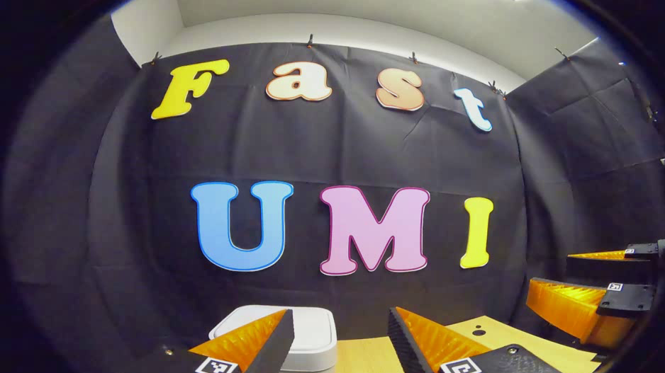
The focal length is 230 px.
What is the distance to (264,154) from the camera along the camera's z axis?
703 mm

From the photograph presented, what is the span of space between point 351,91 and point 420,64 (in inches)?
16.33

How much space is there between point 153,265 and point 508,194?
1.436 m

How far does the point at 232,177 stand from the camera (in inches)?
26.56

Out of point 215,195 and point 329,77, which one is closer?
point 215,195

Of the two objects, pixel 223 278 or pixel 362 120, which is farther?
pixel 362 120

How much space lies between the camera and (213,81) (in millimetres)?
744

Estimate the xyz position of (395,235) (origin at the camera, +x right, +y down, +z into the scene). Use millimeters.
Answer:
(200, 174, 686)

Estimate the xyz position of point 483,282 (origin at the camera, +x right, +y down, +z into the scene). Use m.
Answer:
(0.601, 0.411, 0.671)

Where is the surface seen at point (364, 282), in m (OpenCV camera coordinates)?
(0.103, 0.346, 0.660)

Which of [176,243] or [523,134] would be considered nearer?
[176,243]

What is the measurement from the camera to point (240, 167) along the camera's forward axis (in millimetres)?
684

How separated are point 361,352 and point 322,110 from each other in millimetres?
950

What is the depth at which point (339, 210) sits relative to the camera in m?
0.691

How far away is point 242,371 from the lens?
0.058 meters

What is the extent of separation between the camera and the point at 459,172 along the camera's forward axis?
74.6 centimetres

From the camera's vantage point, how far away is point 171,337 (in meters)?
0.534

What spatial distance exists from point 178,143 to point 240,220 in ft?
1.377

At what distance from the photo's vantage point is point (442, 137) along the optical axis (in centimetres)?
77.2

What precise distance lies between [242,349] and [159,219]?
31.25 inches

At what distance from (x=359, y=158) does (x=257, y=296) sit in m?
0.612
